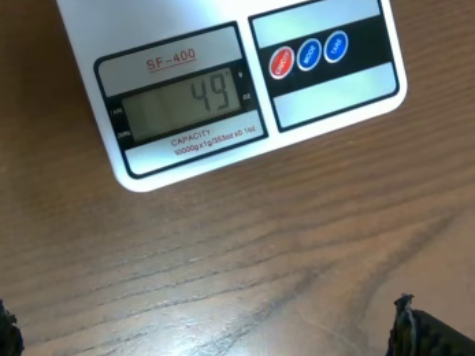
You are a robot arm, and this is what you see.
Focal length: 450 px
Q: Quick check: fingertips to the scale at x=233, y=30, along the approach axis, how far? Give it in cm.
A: The scale at x=233, y=30: 14.1 cm.
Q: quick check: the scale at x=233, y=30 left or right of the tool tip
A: Right, that's it.
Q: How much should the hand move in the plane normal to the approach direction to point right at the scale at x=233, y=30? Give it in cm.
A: Shift 1.2 cm right and 4.3 cm up.
